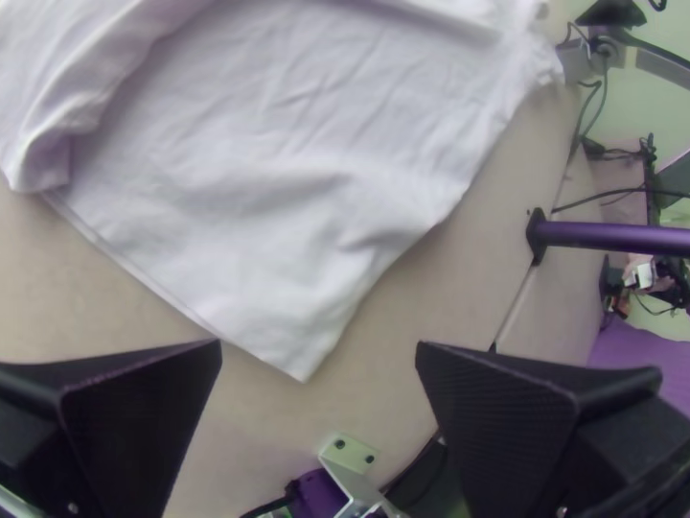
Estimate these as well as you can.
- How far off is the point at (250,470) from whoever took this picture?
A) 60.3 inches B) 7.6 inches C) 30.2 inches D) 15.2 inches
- B
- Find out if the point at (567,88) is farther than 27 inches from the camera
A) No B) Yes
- A
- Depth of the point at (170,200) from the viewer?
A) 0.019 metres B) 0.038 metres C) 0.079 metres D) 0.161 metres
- D
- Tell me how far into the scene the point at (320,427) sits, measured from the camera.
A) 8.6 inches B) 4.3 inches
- A
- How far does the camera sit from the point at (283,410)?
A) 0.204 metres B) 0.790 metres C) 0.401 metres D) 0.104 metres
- A
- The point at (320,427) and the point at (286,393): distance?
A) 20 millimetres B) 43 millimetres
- B
